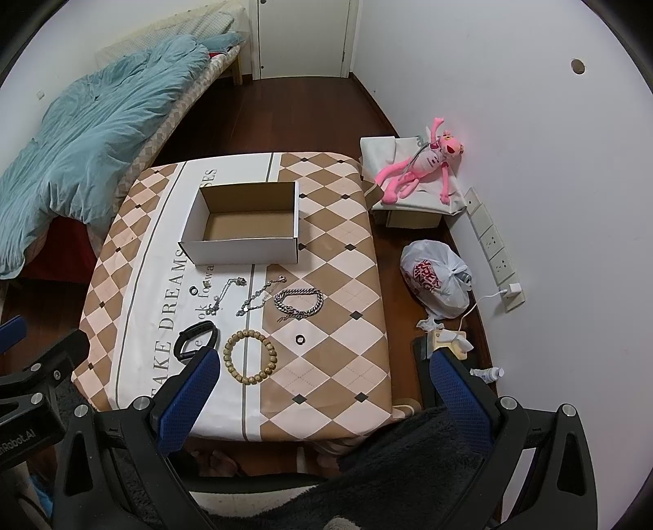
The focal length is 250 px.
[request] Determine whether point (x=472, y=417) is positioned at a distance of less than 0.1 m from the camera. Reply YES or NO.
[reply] YES
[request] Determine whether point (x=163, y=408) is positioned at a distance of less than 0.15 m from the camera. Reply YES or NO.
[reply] YES
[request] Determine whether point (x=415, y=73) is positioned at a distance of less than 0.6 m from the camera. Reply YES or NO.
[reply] NO
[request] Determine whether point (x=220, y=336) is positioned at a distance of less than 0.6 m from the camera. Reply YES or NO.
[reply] YES
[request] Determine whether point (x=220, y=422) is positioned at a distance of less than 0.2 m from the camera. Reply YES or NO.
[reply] NO
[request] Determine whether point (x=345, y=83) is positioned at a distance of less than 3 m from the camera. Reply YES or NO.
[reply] YES
